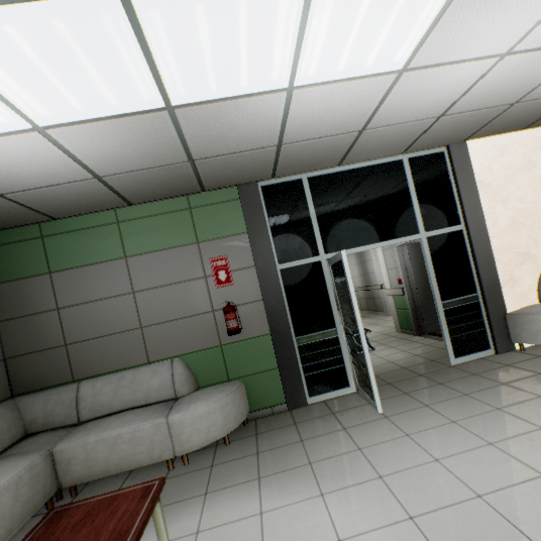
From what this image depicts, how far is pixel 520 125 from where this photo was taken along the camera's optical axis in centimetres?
483

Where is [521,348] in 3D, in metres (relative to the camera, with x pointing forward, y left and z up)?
(4.62, -3.74, -1.17)

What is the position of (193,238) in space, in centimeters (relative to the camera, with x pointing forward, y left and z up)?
(465, 109, 44)

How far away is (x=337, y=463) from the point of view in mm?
2862

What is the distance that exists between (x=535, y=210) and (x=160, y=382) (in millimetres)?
6141

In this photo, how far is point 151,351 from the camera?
447 centimetres

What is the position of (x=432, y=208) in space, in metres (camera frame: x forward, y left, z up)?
(4.97, -2.51, 0.95)

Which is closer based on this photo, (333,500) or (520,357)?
(333,500)

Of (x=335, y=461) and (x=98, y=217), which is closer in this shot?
(x=335, y=461)

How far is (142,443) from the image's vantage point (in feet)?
11.4

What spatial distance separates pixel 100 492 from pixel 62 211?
3.35 metres

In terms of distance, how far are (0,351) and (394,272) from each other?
737 centimetres

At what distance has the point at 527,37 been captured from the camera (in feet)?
9.09

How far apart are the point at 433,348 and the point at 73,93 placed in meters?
6.23

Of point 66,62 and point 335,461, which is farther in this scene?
point 335,461

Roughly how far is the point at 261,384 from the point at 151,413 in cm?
149

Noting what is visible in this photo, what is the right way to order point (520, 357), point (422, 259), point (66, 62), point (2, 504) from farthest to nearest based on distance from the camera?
point (422, 259) > point (520, 357) > point (2, 504) > point (66, 62)

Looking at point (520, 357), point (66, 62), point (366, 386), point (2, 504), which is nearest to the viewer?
point (66, 62)

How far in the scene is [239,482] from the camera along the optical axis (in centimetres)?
294

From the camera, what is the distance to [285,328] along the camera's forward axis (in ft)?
15.1

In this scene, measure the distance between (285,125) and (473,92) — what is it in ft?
6.85

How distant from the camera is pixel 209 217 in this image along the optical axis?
15.4ft

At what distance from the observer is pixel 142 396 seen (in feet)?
13.5
